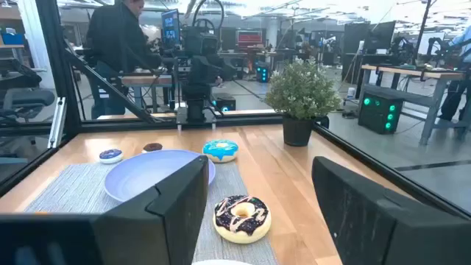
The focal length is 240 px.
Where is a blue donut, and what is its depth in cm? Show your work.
Location: (219, 148)
Opposite edges: (202, 150), (237, 150)
Apparent size = 237 - 202 = 35 px
Real size ≈ 8.0 cm
Distance from the camera = focal length · real size / apparent size = 240 · 8.0 / 35 = 54.9 cm
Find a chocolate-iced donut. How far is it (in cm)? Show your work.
Location: (243, 214)
Opposite edges: (213, 219), (271, 219)
Apparent size = 271 - 213 = 58 px
Real size ≈ 8.0 cm
Distance from the camera = focal length · real size / apparent size = 240 · 8.0 / 58 = 33.1 cm
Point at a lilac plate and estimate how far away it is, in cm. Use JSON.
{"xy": [148, 168], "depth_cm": 50.5}
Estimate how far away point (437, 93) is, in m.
2.361
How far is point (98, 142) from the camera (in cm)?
64.7
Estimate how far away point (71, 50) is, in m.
0.656
